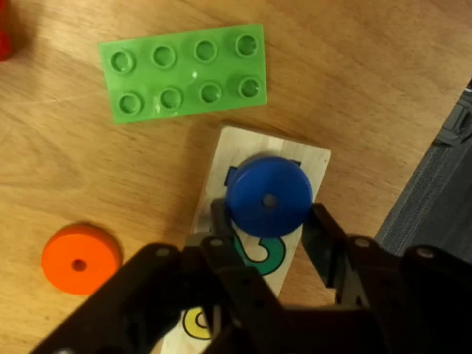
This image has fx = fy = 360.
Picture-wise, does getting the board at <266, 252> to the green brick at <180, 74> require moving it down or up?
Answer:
Up.
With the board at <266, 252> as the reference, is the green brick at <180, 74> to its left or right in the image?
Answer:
Left.
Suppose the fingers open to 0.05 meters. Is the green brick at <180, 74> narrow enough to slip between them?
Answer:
Yes.
